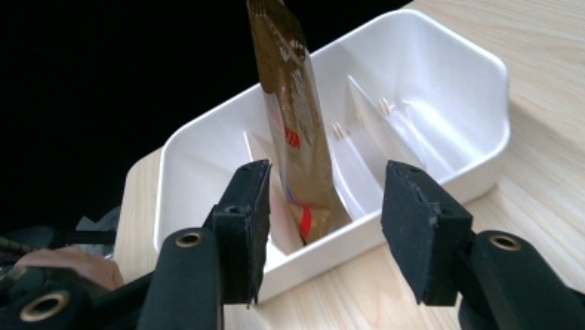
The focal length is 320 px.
Find the depth of the surface at x=551, y=104.
(A) 14 cm
(B) 8 cm
(C) 44 cm
(D) 25 cm
Answer: D
Out of the surface at x=18, y=277 and the surface at x=296, y=274, which one is the farther away?
(A) the surface at x=296, y=274
(B) the surface at x=18, y=277
Answer: A
How far away does the surface at x=388, y=104 sit from the point where this was shot?
(A) 31 cm
(B) 16 cm
Answer: A
What is the distance between the surface at x=18, y=277 and the surface at x=65, y=200, measured point to point?
(A) 996 cm
(B) 258 cm
(C) 506 cm
(D) 131 cm
Answer: D
Find the distance between the surface at x=551, y=104 and the surface at x=169, y=145.
(A) 31 cm
(B) 203 cm
(C) 109 cm
(D) 58 cm
Answer: A
Tell me: the surface at x=169, y=145 or the surface at x=449, y=236, which is nearer the camera?
(A) the surface at x=169, y=145
(B) the surface at x=449, y=236
Answer: B
Give the depth of the surface at x=65, y=200 relative to the camera.
(A) 64 cm
(B) 125 cm
(C) 243 cm
Answer: B
How far is the surface at x=388, y=104 to the surface at x=449, y=236?
(A) 13 cm
(B) 7 cm
(C) 26 cm
Answer: C
